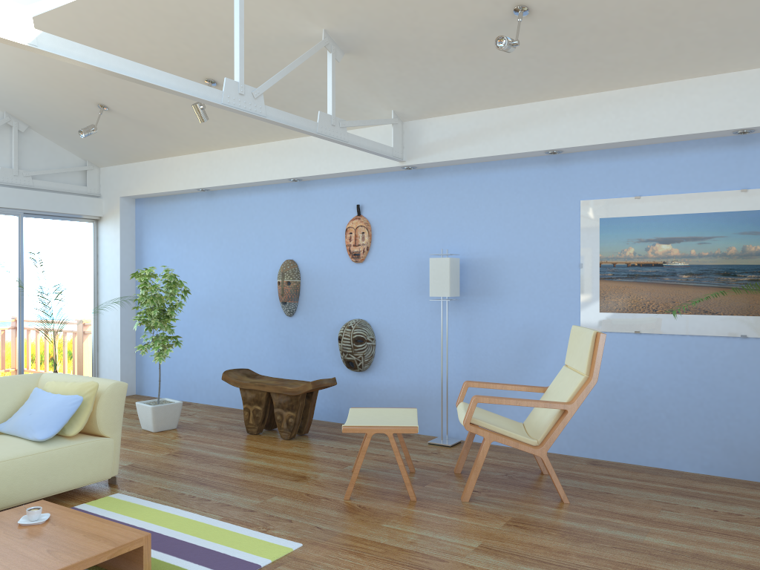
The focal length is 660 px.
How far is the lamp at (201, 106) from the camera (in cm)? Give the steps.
Endpoints: (209, 78), (199, 122)
Physical size: about 36.4 cm
Apparent size = sqrt((209 - 199)^2 + (122 - 78)^2) = 45 px
Depth = focal length * physical size / apparent size = 660 * 36.4 / 45 = 533.9 cm
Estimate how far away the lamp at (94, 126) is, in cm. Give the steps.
Endpoints: (106, 105), (81, 138)
Physical size: about 37.1 cm
Apparent size = sqrt((106 - 81)^2 + (138 - 105)^2) = 41 px
Depth = focal length * physical size / apparent size = 660 * 37.1 / 41 = 597.2 cm
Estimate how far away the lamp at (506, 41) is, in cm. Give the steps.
Endpoints: (527, 7), (501, 50)
Physical size: about 29.8 cm
Apparent size = sqrt((527 - 501)^2 + (50 - 7)^2) = 50 px
Depth = focal length * physical size / apparent size = 660 * 29.8 / 50 = 393.4 cm
